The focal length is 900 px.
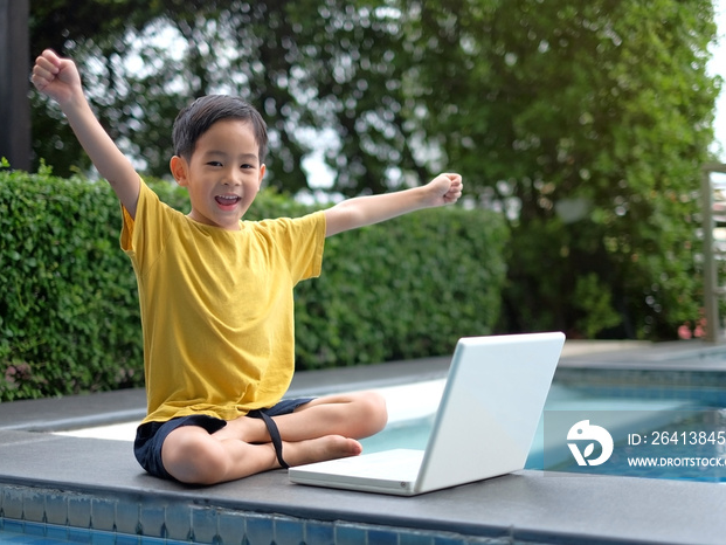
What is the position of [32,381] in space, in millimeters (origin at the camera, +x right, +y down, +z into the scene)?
(-1975, 653, 5362)

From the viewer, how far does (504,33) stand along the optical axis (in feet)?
37.1

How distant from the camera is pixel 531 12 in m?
10.9

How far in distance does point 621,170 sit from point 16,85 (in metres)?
7.33

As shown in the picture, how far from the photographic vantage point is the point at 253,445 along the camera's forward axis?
284cm

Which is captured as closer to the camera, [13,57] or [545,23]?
[13,57]

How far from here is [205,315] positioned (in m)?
2.76

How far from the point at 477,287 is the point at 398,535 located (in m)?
7.53

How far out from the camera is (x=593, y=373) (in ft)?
22.9

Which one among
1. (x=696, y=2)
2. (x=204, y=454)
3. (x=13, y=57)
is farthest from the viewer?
(x=696, y=2)

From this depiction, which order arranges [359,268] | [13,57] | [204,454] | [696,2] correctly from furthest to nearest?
1. [696,2]
2. [359,268]
3. [13,57]
4. [204,454]

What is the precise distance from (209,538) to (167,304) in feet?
2.37

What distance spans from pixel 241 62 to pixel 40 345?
24.0ft

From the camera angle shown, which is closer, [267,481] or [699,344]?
[267,481]

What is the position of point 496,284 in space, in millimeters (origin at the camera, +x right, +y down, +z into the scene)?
(1465, 135, 9897)

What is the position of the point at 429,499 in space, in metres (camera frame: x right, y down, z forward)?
(0.18, 0.60, 2.38)

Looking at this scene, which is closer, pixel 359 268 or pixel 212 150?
pixel 212 150

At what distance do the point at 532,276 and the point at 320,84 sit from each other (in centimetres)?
385

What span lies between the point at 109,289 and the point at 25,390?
2.62ft

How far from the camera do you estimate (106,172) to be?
8.58 feet

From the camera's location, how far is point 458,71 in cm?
1162

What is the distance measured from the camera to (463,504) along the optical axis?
2.32 metres

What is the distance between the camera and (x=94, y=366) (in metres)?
5.67
